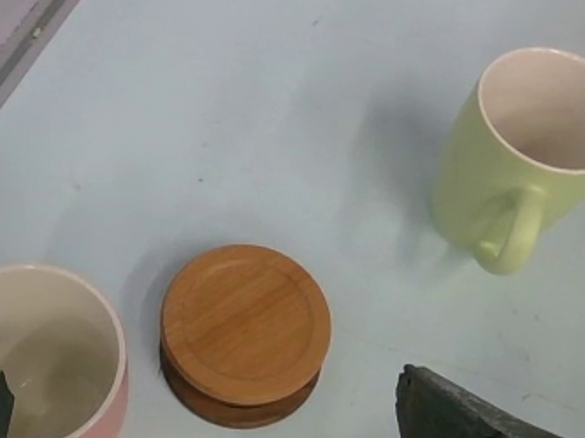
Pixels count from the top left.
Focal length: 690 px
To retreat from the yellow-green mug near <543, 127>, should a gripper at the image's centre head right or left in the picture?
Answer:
left
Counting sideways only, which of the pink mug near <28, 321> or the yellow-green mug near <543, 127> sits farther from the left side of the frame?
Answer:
the yellow-green mug
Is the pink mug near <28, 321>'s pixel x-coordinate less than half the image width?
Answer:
yes
